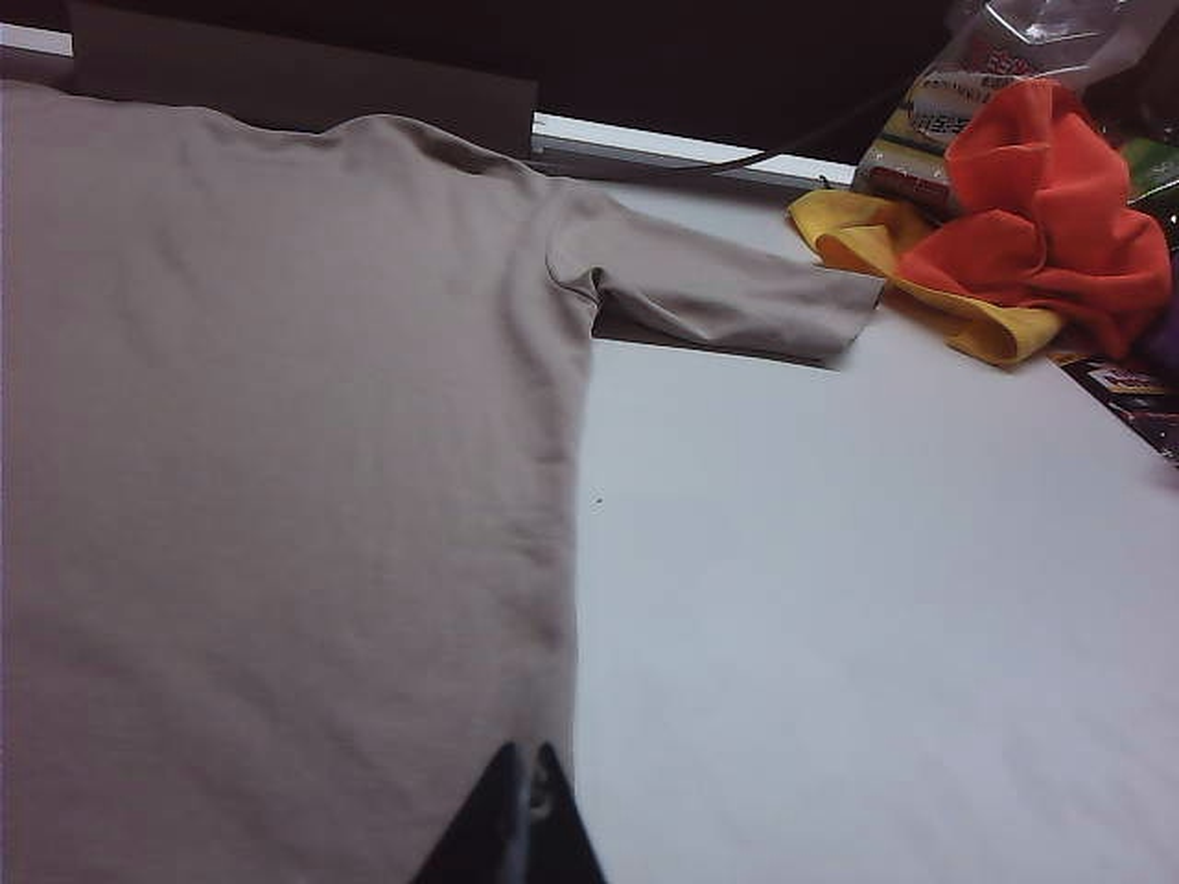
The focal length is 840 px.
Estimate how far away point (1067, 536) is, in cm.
38.9
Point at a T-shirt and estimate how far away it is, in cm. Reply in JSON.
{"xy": [297, 354], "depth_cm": 39.5}
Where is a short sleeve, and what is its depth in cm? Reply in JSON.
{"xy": [693, 286], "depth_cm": 54.2}
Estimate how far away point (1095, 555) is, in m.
0.380
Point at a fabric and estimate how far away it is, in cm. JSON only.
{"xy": [857, 231], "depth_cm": 63.2}
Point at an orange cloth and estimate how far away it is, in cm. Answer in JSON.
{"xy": [1050, 238], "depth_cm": 56.9}
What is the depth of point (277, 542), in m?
0.295
